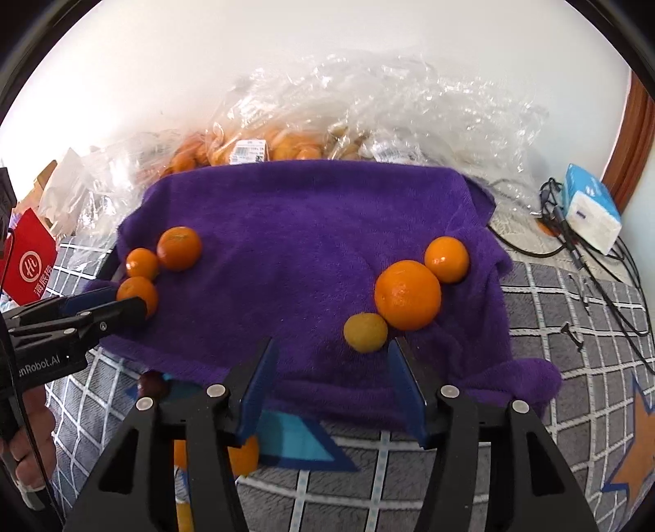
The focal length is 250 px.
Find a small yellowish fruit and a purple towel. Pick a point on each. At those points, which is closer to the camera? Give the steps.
Small yellowish fruit: pixel (365, 332), depth: about 13.9 cm
Purple towel: pixel (295, 229), depth: about 21.5 cm
Depths: 13.9 < 21.5
Closer: small yellowish fruit
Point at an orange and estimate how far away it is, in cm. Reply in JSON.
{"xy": [246, 454], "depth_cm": 10.3}
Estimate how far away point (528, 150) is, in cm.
21.6
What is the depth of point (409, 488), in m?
0.101
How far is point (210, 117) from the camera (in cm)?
33.1
